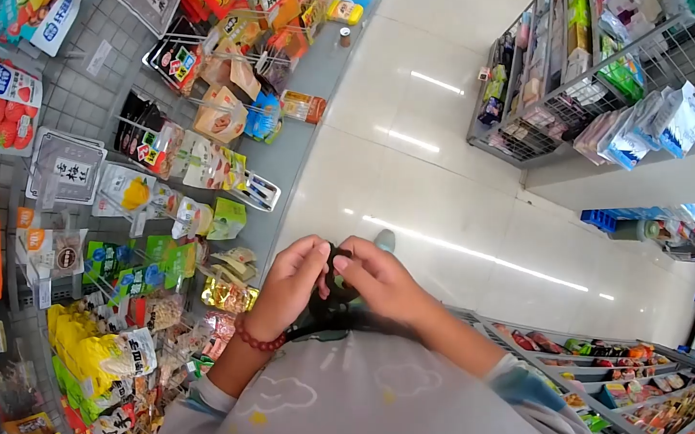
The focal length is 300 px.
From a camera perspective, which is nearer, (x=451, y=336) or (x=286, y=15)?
(x=451, y=336)

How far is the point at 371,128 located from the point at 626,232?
1970mm

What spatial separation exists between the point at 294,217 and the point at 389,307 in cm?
119.6

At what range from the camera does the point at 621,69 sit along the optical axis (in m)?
0.484

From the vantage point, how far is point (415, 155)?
1.475 m

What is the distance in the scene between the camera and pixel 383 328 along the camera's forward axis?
1.283ft

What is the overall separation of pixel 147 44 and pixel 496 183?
1.670 meters

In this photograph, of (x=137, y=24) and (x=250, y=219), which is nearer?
(x=137, y=24)

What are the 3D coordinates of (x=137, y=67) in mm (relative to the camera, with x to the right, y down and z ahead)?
(-580, -378, 564)

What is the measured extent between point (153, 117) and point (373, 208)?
1.127m

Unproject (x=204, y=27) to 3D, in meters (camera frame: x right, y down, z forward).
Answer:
(-0.470, -0.578, 0.707)

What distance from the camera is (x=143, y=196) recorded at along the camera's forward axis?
27.59 inches

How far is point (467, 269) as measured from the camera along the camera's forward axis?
4.964 ft

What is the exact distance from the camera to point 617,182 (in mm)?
1261

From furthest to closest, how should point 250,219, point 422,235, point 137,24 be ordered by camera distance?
point 422,235 → point 250,219 → point 137,24

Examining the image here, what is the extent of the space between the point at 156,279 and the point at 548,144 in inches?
65.16

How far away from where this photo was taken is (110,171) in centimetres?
56.7

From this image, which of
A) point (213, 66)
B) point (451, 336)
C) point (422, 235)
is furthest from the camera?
point (422, 235)

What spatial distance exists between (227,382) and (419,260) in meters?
1.313

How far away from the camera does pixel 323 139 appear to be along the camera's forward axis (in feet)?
4.801

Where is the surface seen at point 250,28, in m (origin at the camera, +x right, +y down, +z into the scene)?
(-0.368, -0.663, 0.858)

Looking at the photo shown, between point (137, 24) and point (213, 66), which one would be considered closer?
point (137, 24)

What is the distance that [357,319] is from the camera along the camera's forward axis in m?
0.404
